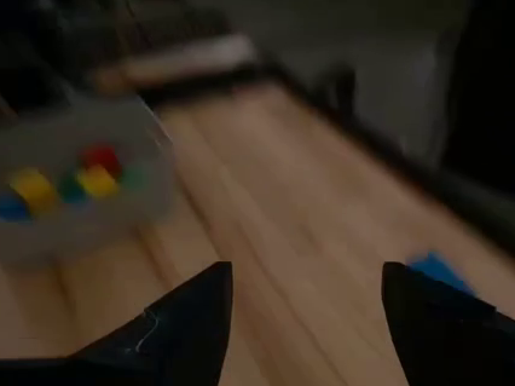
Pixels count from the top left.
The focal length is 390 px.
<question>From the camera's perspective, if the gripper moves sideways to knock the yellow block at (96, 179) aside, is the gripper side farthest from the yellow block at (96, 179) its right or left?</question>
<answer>right</answer>
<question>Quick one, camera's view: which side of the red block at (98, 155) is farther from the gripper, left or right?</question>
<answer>left</answer>
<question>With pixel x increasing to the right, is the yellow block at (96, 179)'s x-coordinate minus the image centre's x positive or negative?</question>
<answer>negative</answer>
